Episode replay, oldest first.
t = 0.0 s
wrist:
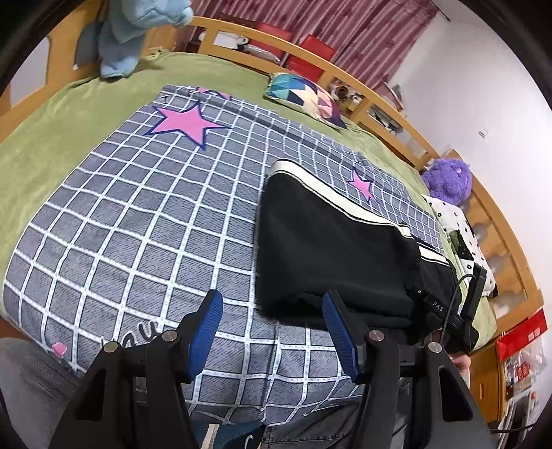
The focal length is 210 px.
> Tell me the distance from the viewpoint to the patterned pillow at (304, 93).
around 0.700m
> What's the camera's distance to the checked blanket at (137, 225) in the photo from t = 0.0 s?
around 0.209m
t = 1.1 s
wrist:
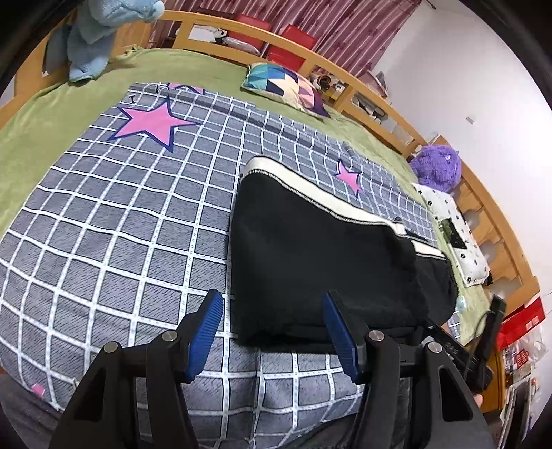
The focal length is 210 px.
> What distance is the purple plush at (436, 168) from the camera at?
around 1.024m
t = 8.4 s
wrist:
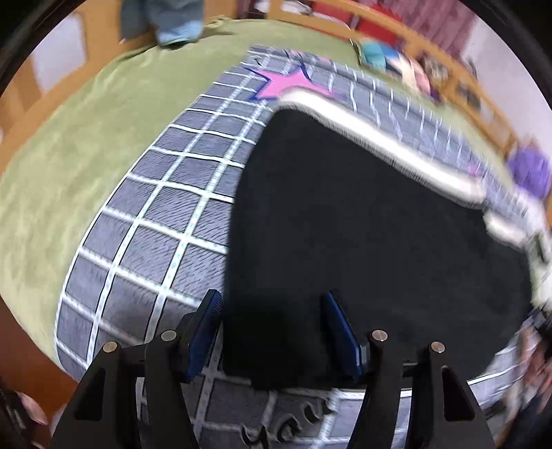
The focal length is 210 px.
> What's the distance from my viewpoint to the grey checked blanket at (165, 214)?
around 0.143m
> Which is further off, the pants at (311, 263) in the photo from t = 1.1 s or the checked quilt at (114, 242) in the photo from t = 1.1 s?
the pants
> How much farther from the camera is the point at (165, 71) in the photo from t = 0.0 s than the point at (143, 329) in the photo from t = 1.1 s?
0.372m
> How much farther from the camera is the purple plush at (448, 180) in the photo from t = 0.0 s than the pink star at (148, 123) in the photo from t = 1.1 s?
0.714m
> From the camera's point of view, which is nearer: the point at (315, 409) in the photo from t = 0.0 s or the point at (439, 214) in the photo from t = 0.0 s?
the point at (315, 409) in the photo from t = 0.0 s
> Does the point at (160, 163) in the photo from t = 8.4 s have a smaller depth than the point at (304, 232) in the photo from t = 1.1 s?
yes
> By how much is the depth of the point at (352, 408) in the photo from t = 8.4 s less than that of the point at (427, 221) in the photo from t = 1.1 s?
0.524m
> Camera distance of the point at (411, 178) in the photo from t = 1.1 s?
around 1.104m
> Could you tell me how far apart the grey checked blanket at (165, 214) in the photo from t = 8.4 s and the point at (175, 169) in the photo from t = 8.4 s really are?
around 0.048m
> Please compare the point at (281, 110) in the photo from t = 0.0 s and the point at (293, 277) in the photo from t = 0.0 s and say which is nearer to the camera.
the point at (293, 277) in the photo from t = 0.0 s
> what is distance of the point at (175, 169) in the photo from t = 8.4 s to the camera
around 0.164m
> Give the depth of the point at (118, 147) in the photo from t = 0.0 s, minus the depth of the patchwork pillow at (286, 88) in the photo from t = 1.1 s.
-0.393m
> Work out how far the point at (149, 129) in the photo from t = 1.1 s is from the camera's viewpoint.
around 0.290m
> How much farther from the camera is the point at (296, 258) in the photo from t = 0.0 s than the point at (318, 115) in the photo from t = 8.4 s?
0.052m
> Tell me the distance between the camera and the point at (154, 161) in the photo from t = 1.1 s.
around 0.264m
